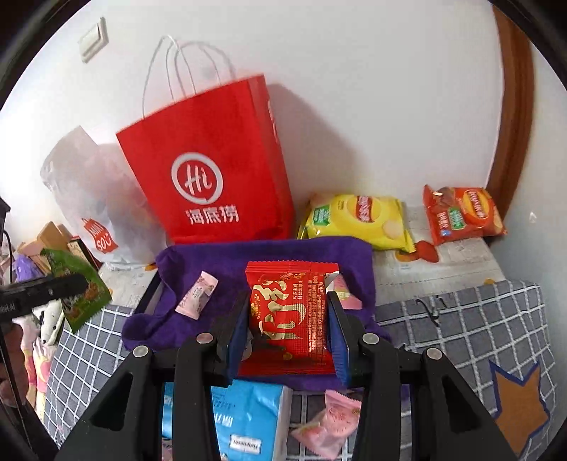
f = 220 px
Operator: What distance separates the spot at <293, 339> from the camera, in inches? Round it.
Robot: Looks like 4 inches.
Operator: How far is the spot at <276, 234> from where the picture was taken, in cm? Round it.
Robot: Maybe 34 centimeters.
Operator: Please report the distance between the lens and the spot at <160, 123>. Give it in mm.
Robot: About 222 millimeters from the camera.
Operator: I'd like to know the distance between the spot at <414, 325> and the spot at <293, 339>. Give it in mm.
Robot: About 204 millimeters, straight-line.
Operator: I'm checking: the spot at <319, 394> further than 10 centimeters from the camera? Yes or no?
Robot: Yes
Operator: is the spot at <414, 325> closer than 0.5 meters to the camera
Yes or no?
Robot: Yes
